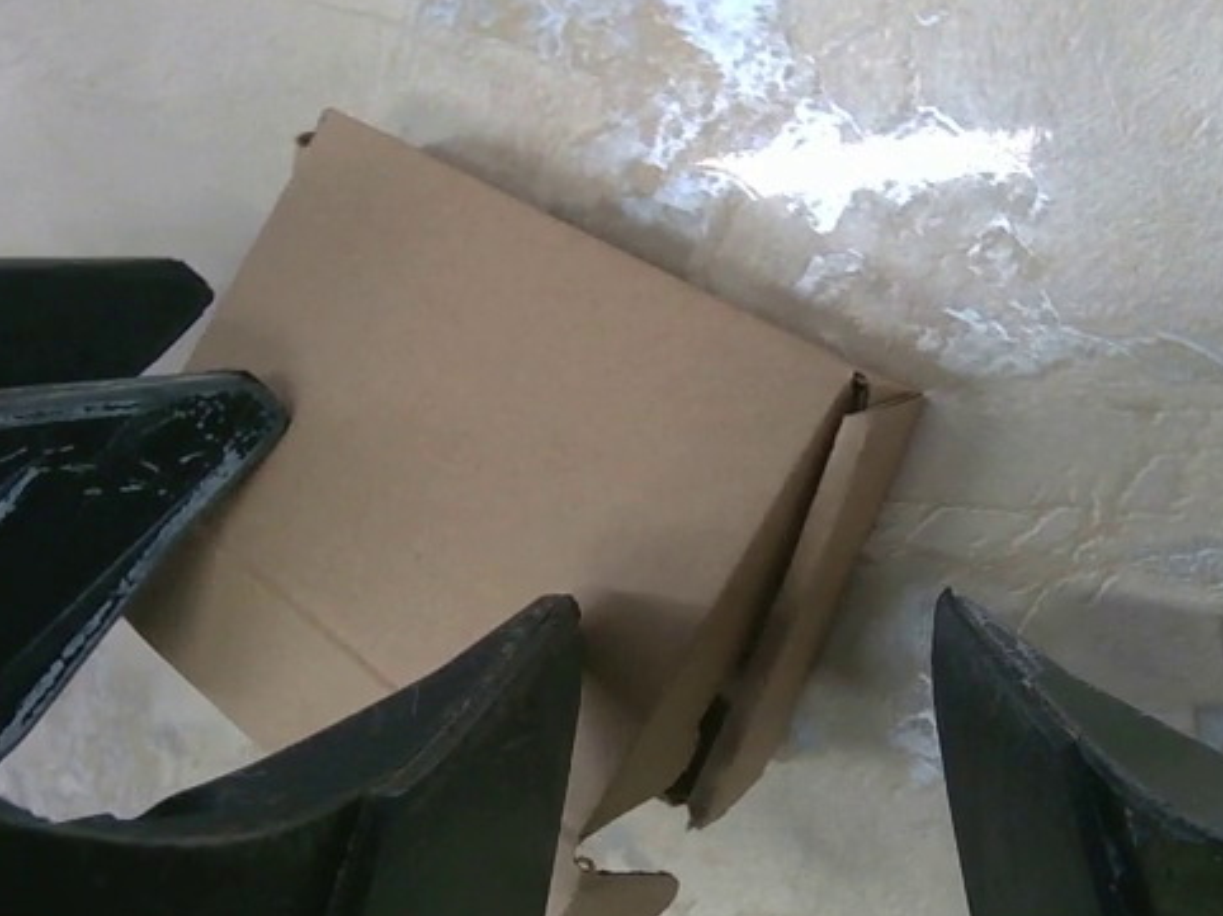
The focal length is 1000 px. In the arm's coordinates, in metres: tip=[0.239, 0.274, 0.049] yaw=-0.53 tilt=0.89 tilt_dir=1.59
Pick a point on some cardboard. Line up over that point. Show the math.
Cardboard: pixel (531, 417)
Spot straight below the gripper: (778, 607)
Offset right in the picture ≈ -0.039 m
Offset up in the picture ≈ 0.029 m
Picture right, in the arm's axes = (cos(yaw), sin(yaw)) = (cos(-0.53), sin(-0.53)) = (0.863, -0.506)
Picture up, in the arm's axes = (-sin(yaw), cos(yaw)) = (0.506, 0.863)
Move = offset right × picture right + offset up × picture up = -0.039 × (0.863, -0.506) + 0.029 × (0.506, 0.863) = (-0.019, 0.045) m
Goal = tip + move = (0.239, 0.274) + (-0.019, 0.045) = (0.220, 0.319) m
Length of the move = √((-0.019)² + 0.045²) = 0.049 m
Already lined up (within 0.02 m)? 0.049 ≥ 0.02, so no
